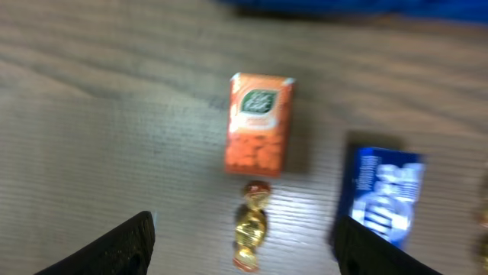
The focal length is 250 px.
From the camera's view, is it false that the blue pack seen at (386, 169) is to the left of the gripper?
(a) yes
(b) no
a
Should a rope on the blue pack be pulled rightwards to centre it in the frame?
(a) no
(b) yes
a
